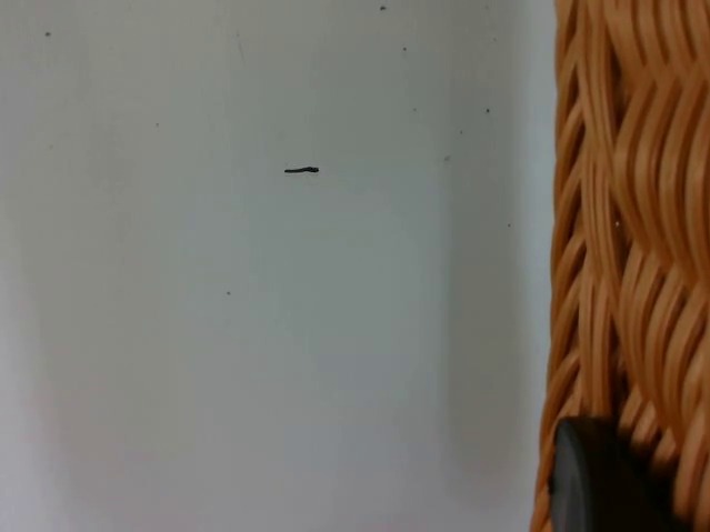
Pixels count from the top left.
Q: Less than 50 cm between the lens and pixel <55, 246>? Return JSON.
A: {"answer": true}
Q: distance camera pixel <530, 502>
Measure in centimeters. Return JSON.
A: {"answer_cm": 35.5}
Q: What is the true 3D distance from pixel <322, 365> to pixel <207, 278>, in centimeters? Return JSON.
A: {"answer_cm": 6.4}
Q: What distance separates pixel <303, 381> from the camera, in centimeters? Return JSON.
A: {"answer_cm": 29.0}
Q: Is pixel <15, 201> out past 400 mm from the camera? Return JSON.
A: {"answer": false}
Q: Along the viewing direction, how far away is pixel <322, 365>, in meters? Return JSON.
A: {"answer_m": 0.292}
